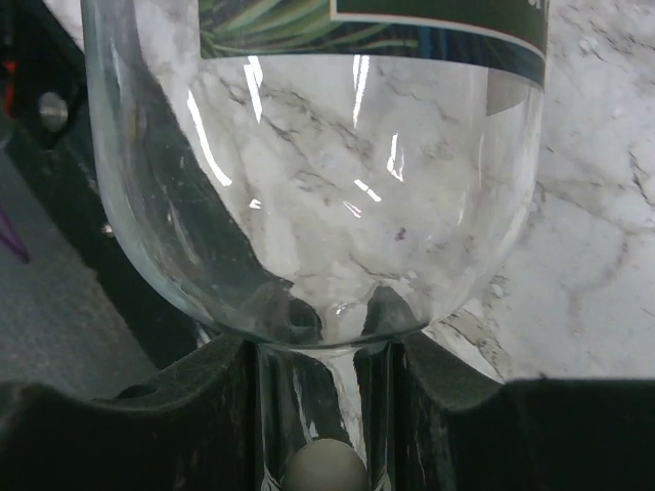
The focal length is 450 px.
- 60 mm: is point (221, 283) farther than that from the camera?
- yes
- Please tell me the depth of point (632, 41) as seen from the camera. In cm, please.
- 18.2 cm
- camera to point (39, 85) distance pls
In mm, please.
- 354 mm
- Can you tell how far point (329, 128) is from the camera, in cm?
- 8.1 cm
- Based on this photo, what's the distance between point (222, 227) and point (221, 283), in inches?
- 0.5 in
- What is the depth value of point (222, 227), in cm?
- 9.0 cm
